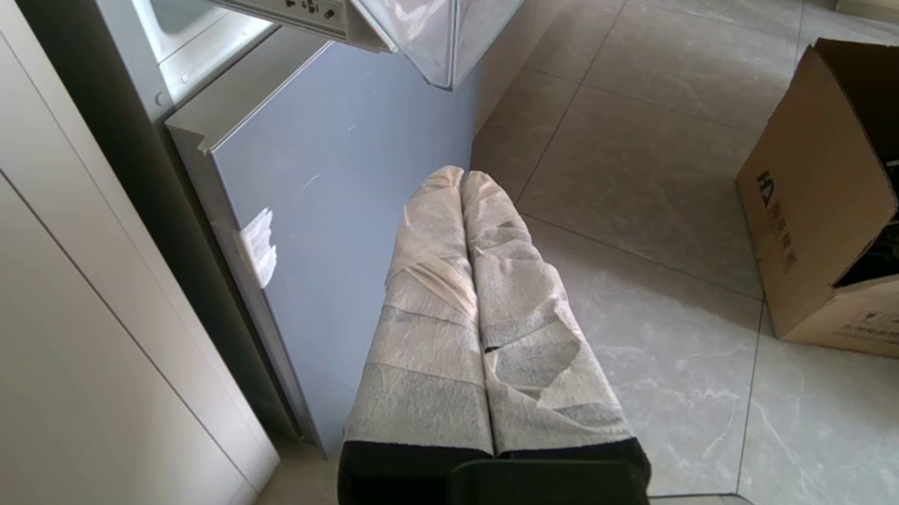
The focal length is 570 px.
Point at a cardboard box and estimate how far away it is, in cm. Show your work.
Pixel: (814, 212)
Edges: (849, 42), (849, 349)
Span in the image = 349 − 42 = 307 px
Actual span ≈ 66.4 cm
Distance from the camera = focal length × actual span ÷ span in the image = 570 × 66.4 ÷ 307 = 123.3 cm
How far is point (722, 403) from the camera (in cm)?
112.4
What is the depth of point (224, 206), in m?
0.485
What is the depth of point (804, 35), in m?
1.972
